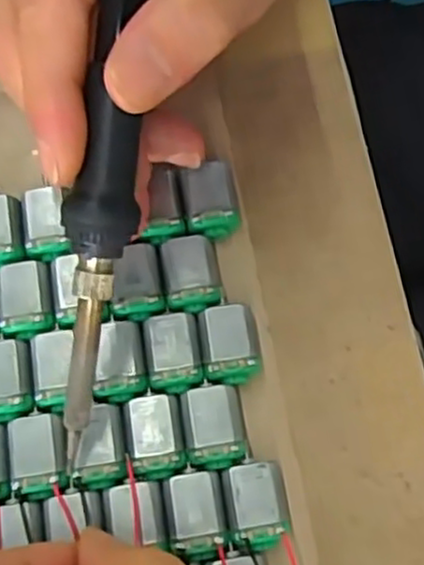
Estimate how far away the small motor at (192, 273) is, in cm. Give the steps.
Edges: (183, 236), (198, 311)
Real size ≈ 2.7 cm
Size in the image = √((198 - 183)² + (311 - 236)²) = 76 px
Focal length ≈ 700 px
Depth = focal length · real size / size in the image = 700 · 2.7 / 76 = 24.9 cm
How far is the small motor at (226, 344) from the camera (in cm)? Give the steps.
Edges: (230, 303), (230, 384)
Real size ≈ 2.8 cm
Size in the image = 384 - 303 = 81 px
Depth = focal length · real size / size in the image = 700 · 2.8 / 81 = 24.2 cm
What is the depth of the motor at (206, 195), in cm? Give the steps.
Edges: (204, 162), (218, 240)
Real size ≈ 2.9 cm
Size in the image = √((218 - 204)² + (240 - 162)²) = 79 px
Depth = focal length · real size / size in the image = 700 · 2.9 / 79 = 25.7 cm
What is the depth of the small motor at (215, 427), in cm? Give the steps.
Edges: (215, 385), (215, 469)
Real size ≈ 2.8 cm
Size in the image = 469 - 385 = 84 px
Depth = focal length · real size / size in the image = 700 · 2.8 / 84 = 23.3 cm
